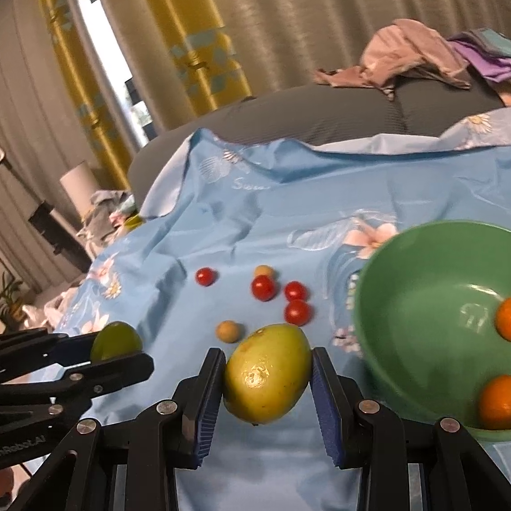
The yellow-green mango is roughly 32 millimeters across.
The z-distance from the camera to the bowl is 242 millimeters.
